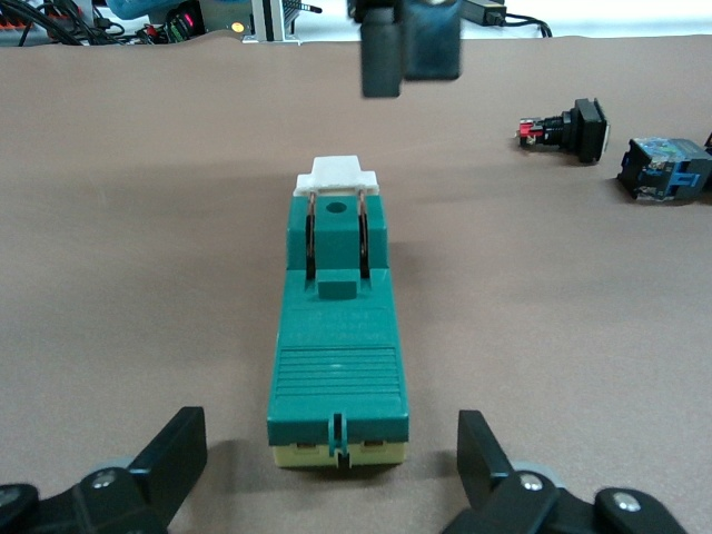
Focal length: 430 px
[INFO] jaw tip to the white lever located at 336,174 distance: 0.116 meters
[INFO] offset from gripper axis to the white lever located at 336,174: left: 0.001 meters and up: 0.105 meters
